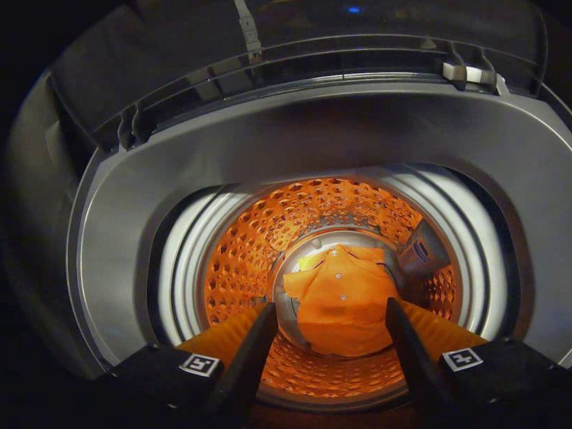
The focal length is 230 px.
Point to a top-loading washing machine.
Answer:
(323, 133)

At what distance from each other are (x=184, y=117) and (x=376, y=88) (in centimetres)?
11.4

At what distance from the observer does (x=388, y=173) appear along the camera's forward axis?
0.470ft

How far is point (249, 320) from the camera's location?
126 mm

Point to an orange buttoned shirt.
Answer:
(341, 299)

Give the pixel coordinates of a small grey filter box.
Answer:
(423,253)

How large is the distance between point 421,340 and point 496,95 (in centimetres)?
15.6

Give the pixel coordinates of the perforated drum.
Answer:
(267, 235)

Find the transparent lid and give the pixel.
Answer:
(295, 31)

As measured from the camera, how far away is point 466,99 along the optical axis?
0.071 metres

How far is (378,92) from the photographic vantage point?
0.084 m

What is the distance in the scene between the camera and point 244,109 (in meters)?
0.104

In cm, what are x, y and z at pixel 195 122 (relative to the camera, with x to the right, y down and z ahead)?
(-5.5, -6.0, 11.3)

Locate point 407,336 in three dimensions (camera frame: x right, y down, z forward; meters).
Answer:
(0.057, 0.072, 0.086)

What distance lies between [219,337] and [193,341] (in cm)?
1.6

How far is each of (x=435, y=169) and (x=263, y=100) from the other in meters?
0.123

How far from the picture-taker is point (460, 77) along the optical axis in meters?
0.069

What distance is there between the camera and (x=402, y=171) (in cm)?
13.9

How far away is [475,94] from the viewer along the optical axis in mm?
68
